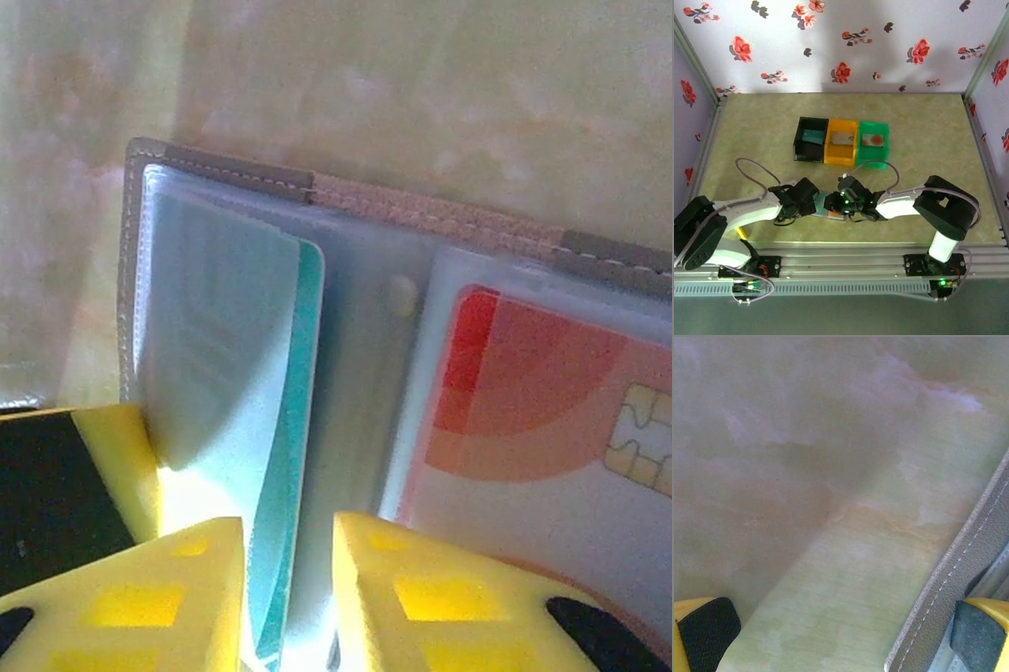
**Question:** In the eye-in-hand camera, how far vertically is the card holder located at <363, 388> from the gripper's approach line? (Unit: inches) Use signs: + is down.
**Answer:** -0.7

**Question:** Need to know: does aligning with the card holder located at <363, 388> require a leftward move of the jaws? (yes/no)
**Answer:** no

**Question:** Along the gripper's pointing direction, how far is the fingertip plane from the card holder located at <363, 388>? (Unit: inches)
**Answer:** 0.7

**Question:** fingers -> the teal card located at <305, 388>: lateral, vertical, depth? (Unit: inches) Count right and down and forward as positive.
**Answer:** 0.1, -0.6, 0.9

